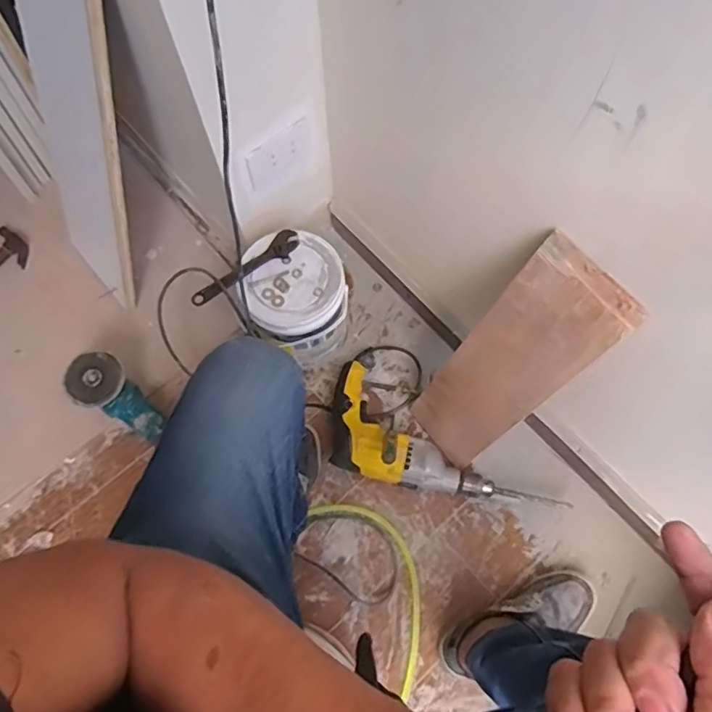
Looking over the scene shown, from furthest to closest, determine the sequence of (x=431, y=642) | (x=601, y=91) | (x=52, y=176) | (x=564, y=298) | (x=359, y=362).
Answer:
(x=52, y=176) → (x=359, y=362) → (x=431, y=642) → (x=564, y=298) → (x=601, y=91)

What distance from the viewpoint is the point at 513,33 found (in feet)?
1.781

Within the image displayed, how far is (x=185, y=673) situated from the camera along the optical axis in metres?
0.300

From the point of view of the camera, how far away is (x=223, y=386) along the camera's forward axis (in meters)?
0.560

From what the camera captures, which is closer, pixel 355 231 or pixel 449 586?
pixel 449 586

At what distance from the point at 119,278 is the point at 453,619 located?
2.731ft

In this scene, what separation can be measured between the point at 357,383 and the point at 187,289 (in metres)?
0.333

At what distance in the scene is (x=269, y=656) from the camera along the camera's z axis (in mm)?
304

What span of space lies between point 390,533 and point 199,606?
0.680m

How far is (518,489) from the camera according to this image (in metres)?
0.974

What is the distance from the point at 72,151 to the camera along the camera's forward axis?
1093 mm

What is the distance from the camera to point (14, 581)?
291 mm

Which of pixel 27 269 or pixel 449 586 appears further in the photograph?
pixel 27 269

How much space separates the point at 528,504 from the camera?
3.205 ft

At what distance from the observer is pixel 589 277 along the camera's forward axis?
632 mm

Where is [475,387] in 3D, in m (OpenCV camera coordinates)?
(0.182, 0.048, 0.870)

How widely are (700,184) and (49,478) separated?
1049 mm

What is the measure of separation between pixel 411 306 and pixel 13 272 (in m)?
0.777

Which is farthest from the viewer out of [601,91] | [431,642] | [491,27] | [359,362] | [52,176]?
[52,176]

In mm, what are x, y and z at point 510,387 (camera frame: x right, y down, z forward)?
(221, 45, 820)

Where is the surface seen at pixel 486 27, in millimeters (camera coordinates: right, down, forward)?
(129, -323, 561)

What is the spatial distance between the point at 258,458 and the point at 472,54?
1.530ft

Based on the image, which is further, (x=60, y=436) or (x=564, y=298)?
(x=60, y=436)
